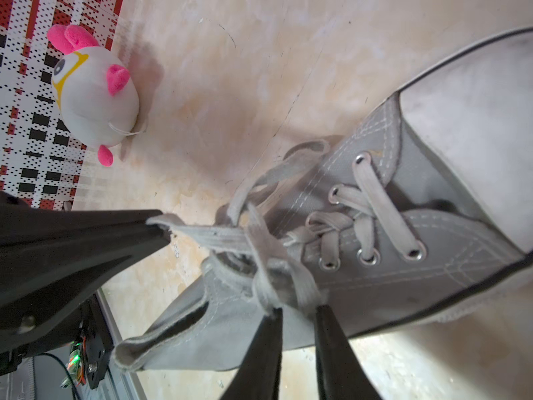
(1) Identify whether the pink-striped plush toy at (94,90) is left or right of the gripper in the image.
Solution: The pink-striped plush toy at (94,90)? left.
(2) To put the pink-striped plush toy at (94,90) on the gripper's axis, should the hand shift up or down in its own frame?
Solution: Shift up.
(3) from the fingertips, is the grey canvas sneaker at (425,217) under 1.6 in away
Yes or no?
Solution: no
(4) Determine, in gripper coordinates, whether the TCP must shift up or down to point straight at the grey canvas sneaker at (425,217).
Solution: Move up.
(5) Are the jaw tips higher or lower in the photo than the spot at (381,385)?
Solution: The jaw tips are higher in the photo.
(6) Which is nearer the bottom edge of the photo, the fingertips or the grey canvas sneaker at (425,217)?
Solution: The fingertips are closer to the bottom edge than the grey canvas sneaker at (425,217).
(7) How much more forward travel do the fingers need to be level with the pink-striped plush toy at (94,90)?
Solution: 24.0 cm from the fingertips.
